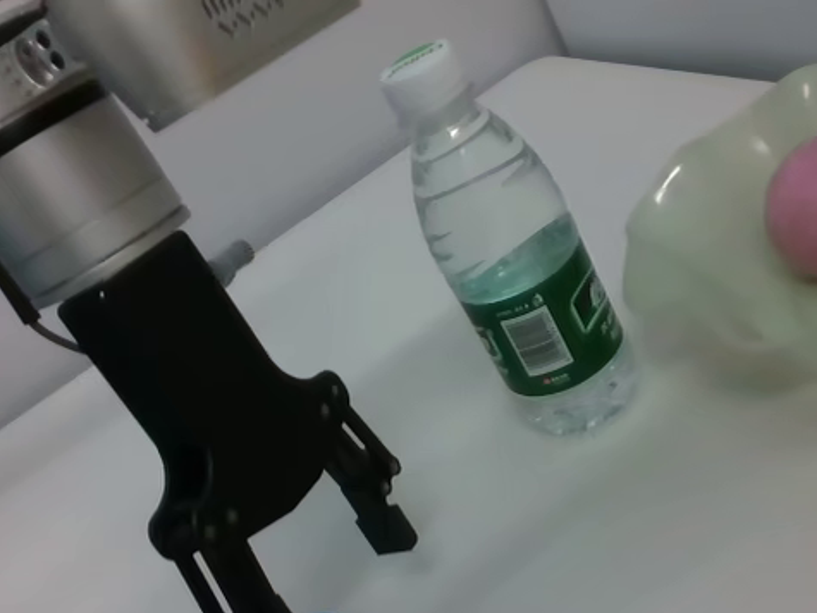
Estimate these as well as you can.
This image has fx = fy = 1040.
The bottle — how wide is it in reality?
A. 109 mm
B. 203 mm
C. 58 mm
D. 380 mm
C
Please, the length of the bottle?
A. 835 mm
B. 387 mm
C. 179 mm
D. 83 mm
C
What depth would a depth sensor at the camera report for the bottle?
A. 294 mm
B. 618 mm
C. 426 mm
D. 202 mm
C
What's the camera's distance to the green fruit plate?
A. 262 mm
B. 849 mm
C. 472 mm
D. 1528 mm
C
